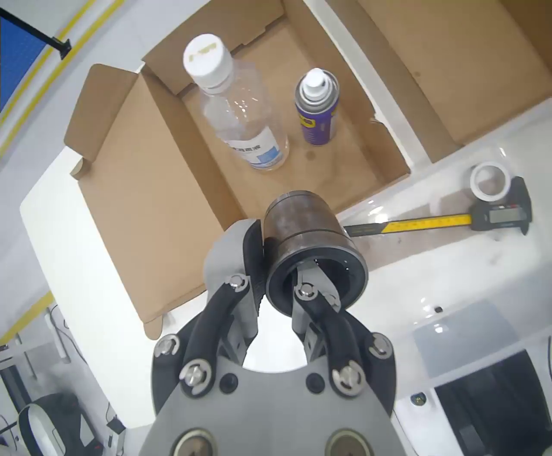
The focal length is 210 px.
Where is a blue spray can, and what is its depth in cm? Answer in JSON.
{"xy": [317, 92], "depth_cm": 18.4}
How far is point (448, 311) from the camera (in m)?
0.27
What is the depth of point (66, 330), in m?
1.49
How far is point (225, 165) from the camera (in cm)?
32.1
